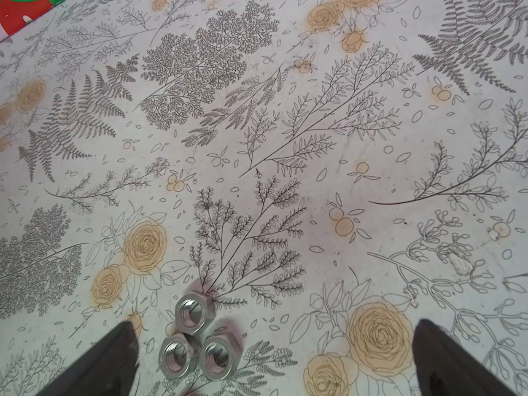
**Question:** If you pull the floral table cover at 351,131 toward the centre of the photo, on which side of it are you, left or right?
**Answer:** Left

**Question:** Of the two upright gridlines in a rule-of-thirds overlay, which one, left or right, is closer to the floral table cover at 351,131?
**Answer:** Right

